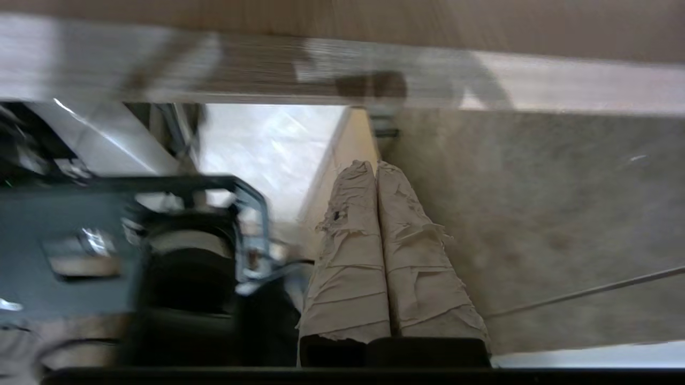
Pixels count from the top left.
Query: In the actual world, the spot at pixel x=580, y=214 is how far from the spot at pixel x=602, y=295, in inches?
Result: The distance is about 4.7 inches.
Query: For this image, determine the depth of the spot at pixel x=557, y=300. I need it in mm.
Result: That's 580 millimeters.
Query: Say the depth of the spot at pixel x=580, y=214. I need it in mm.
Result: The spot at pixel x=580, y=214 sits about 528 millimeters away.
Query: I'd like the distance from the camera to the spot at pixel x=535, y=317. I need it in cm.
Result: Maybe 63.9 centimeters.
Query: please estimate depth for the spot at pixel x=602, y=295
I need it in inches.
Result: Around 19.2 inches.
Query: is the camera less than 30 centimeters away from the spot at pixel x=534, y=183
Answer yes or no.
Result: No
